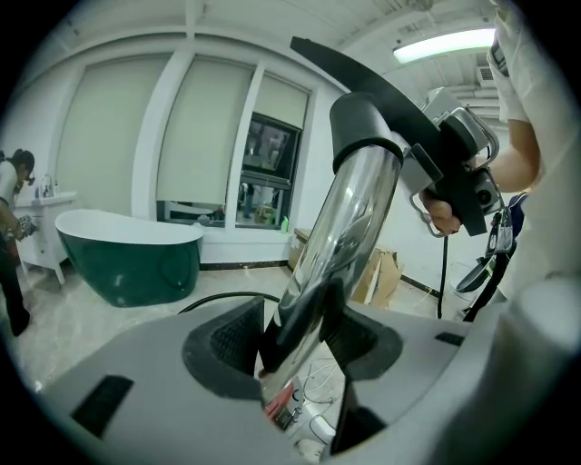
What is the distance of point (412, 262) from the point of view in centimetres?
158.9

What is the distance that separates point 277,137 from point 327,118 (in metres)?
0.744

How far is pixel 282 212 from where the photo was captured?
1.881 meters

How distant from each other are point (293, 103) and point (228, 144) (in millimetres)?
1062

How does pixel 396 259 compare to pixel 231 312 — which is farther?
pixel 396 259

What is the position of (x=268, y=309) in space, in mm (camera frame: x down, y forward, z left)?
(623, 982, 190)

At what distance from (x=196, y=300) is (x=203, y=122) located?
1.697m

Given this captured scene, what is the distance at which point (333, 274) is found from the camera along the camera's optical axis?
0.080m

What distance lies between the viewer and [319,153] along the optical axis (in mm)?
1601

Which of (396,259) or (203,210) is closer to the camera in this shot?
(396,259)

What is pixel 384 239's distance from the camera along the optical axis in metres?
1.986

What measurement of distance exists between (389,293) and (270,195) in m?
1.701

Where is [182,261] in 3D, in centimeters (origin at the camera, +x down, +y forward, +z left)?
(21.7, 79.6, 77.1)

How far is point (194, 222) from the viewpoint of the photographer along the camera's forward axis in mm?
1518

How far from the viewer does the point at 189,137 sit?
1041mm

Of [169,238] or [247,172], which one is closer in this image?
[169,238]

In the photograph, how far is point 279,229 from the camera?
1864 mm

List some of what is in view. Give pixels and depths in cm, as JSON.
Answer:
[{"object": "chrome vacuum wand", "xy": [350, 226], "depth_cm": 8.1}]
